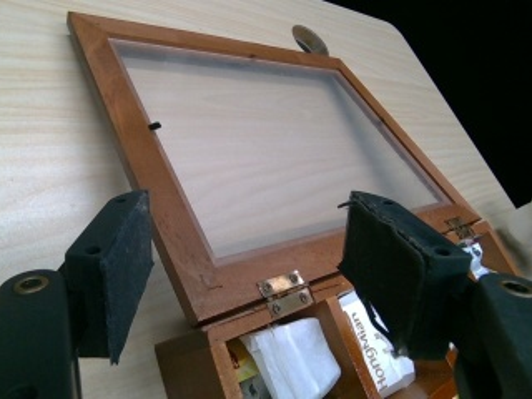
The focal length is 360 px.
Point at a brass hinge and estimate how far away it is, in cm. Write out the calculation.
Position in the image: (285, 290)
Opposite edges: (279, 276), (293, 311)
Size in pixels = sqrt((293 - 279)**2 + (311 - 276)**2) = 38 px
Real size ~ 1.5 cm
Depth = focal length * real size / size in pixels = 360 * 1.5 / 38 = 14.2 cm
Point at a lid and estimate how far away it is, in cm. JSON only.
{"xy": [255, 130], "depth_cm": 26.8}
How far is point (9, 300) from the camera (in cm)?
6.2
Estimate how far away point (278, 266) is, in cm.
15.8
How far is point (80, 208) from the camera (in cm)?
17.6
